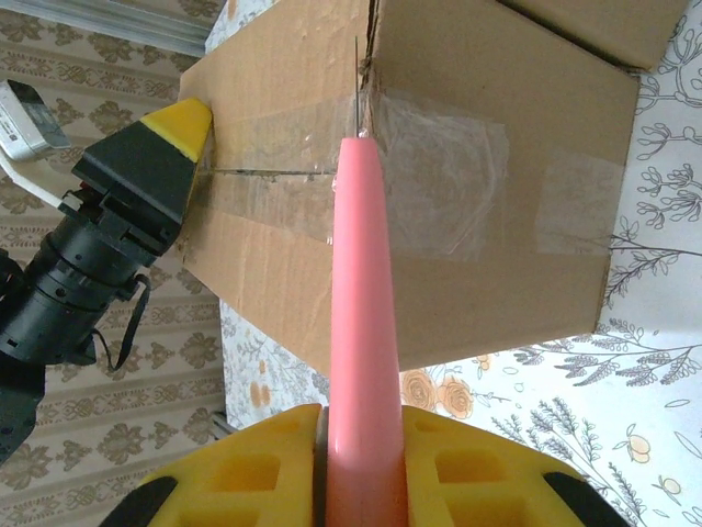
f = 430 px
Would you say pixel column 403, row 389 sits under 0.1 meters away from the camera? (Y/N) N
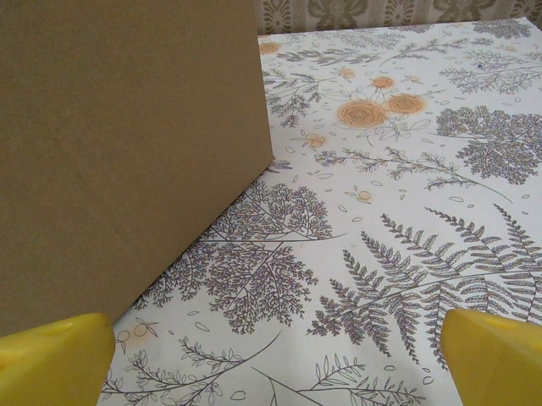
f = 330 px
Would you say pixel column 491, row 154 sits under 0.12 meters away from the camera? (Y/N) N
